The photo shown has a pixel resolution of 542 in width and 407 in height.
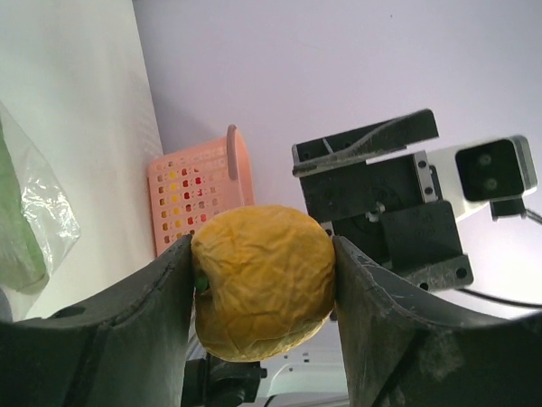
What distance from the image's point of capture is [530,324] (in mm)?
40

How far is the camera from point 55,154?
1.253 ft

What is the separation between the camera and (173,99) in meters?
0.81

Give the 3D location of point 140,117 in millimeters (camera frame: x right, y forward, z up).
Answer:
(-249, 666, 165)

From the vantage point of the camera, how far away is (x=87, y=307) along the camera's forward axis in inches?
3.09

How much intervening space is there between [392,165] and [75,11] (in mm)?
496

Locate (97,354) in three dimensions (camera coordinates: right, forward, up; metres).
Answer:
(-0.029, 0.058, -0.025)

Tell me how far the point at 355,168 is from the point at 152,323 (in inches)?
8.10

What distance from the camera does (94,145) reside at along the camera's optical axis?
0.47 meters

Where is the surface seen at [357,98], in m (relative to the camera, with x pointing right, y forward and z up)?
(0.196, 0.795, 0.239)

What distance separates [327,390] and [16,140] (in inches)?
18.41

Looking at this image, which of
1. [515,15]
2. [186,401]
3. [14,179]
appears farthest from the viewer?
[515,15]

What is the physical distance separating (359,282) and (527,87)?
0.92m

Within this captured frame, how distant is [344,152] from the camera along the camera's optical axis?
0.771 feet

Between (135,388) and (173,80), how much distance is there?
0.82 meters

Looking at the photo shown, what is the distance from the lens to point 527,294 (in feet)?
2.56

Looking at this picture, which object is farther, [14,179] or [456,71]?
[456,71]

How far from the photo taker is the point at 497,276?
0.78m

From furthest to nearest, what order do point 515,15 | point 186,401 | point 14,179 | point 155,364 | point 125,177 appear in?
point 515,15 → point 125,177 → point 186,401 → point 14,179 → point 155,364

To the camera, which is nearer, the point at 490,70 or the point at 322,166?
the point at 322,166

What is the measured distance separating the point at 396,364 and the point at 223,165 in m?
0.55

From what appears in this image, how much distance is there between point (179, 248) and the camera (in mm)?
129

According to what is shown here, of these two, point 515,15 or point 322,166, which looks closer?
point 322,166
